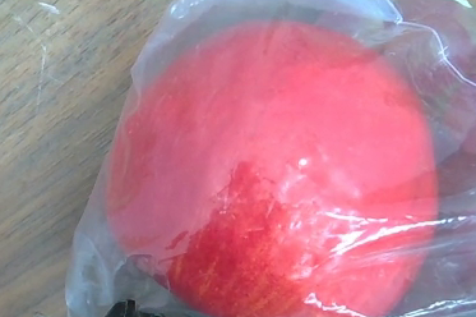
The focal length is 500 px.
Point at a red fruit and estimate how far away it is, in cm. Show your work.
Location: (273, 187)
Endpoints: (209, 315), (348, 37)
Size in pixels = √((348 − 209)² + (315 − 37)²) = 311 px
Real size ≈ 7.0 cm
Depth = focal length × real size ÷ size in pixels = 500 × 7.0 ÷ 311 = 11.3 cm
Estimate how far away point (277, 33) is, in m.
0.112
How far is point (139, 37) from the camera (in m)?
0.148
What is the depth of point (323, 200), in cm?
10.5
